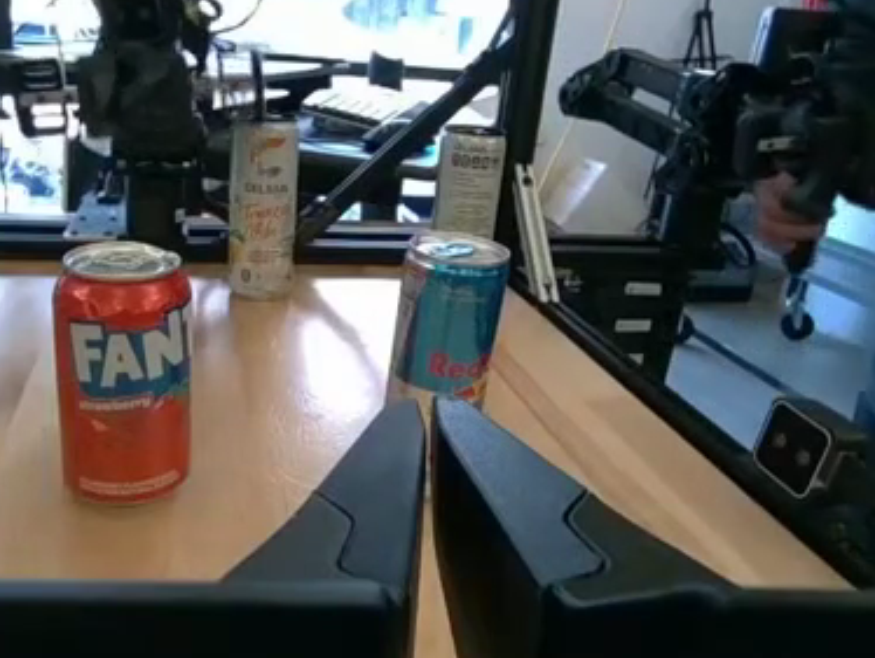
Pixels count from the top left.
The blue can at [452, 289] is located twenty-six centimetres from the end effector's fingertips.
